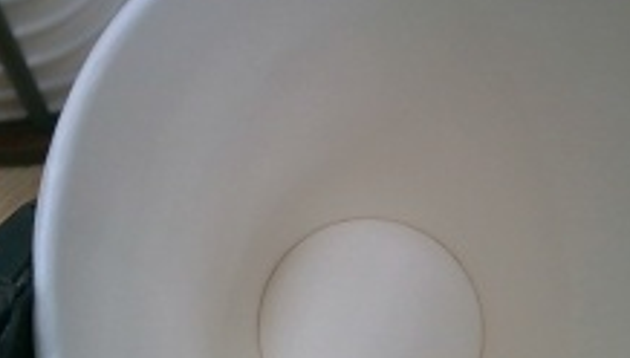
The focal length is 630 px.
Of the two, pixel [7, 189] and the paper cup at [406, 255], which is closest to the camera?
The paper cup at [406, 255].
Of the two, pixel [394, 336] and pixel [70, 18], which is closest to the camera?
Pixel [394, 336].
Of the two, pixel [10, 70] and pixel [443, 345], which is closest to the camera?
Pixel [443, 345].
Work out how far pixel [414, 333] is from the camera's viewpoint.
Approximately 5.6 inches.
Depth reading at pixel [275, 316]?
Approximately 5.8 inches.
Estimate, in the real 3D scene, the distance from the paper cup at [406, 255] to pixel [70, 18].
Approximately 4.3 inches.
